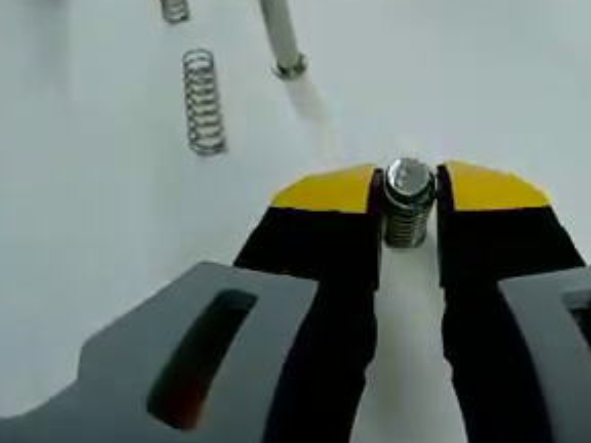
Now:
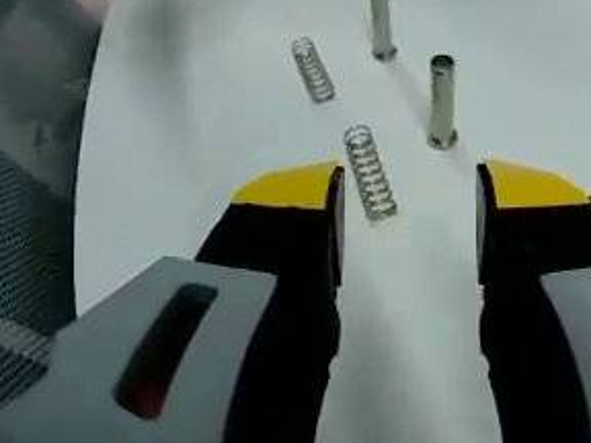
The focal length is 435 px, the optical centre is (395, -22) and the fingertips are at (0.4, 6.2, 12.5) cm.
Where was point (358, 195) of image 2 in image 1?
[189, 127]
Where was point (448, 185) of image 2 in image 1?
[292, 122]
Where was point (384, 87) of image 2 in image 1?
[244, 9]
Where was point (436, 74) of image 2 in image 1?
out of view
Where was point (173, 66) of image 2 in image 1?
out of view
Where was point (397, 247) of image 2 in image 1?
[223, 189]
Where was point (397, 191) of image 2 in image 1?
[229, 125]
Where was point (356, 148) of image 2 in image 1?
[192, 73]
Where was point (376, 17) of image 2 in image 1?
out of view
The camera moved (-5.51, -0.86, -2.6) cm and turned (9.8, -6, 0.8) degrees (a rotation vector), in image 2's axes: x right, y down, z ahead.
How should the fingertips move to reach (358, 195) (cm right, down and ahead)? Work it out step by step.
Same point in image 1: (189, 127)
Lens distortion: too large to triangulate
Depth ≈ 19.9 cm
Right of the camera ≈ -1.8 cm
Down from the camera ≈ 10.9 cm
Offset = (right, down, depth) − fingertips = (-1.8, 10.9, 19.9) − (0.4, 6.2, 12.5) = (-2.2, 4.7, 7.4) cm
Between the fingers? no
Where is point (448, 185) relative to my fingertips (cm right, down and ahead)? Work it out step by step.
Same point in image 1: (292, 122)
Lens distortion: too large to triangulate
Depth ≈ 20.1 cm
Right of the camera ≈ 2.7 cm
Down from the camera ≈ 10.5 cm
Offset = (right, down, depth) − fingertips = (2.7, 10.5, 20.1) − (0.4, 6.2, 12.5) = (2.3, 4.3, 7.6) cm
Between the fingers? no
